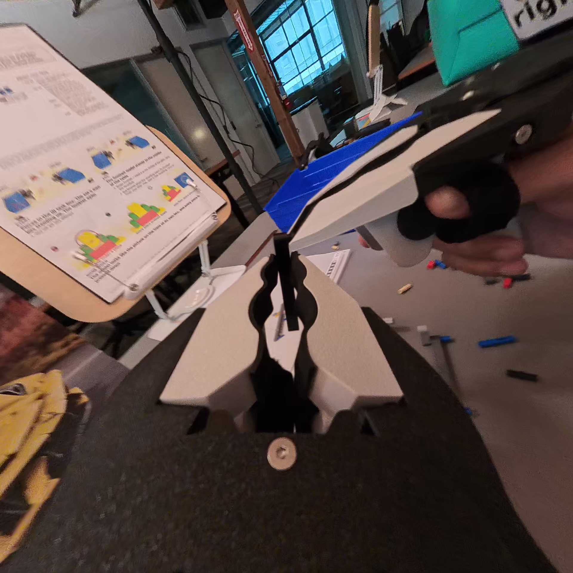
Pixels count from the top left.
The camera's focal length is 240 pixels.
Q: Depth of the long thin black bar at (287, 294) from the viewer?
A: ~0.147 m.
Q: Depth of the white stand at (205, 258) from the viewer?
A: ~0.531 m.
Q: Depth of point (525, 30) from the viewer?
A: ~0.121 m.
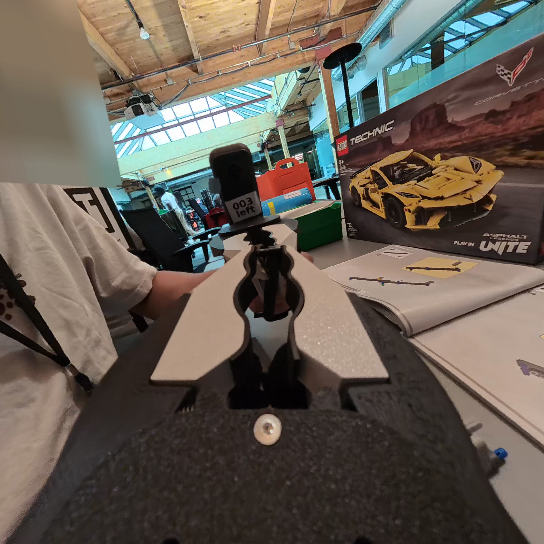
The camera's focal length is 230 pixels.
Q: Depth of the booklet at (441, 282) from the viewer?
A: ~0.317 m.
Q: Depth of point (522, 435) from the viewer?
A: ~0.154 m.
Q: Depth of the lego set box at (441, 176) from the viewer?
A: ~0.372 m.
